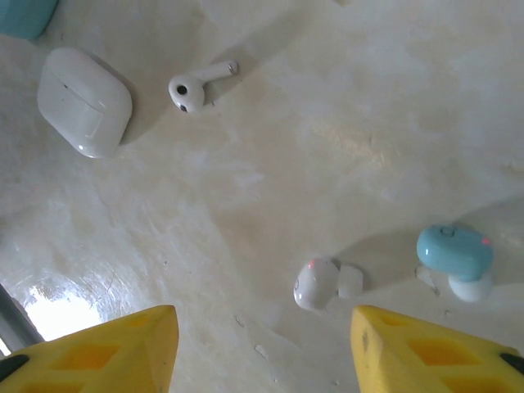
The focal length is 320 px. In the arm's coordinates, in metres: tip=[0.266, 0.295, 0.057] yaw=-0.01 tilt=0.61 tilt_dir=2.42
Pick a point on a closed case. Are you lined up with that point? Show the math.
Closed case: at (84, 100)
Going straight down, the gripper lands at: (307, 284)
Gap right in the picture ≈ -0.111 m
Gap up in the picture ≈ 0.081 m
Picture right, in the arm's axes = (cos(yaw), sin(yaw)) = (cos(-0.01), sin(-0.01)) = (1.000, -0.010)
Picture up, in the arm's axes = (-sin(yaw), cos(yaw)) = (0.010, 1.000)
Move = gap right × picture right + gap up × picture up = -0.111 × (1.000, -0.010) + 0.081 × (0.010, 1.000) = (-0.110, 0.082) m
New position = tip + move = (0.266, 0.295) + (-0.110, 0.082) = (0.156, 0.377) m
Distance to move = √((-0.110)² + 0.082²) = 0.137 m
Lined up (within 0.02 m)? 0.137 ≥ 0.02, so no
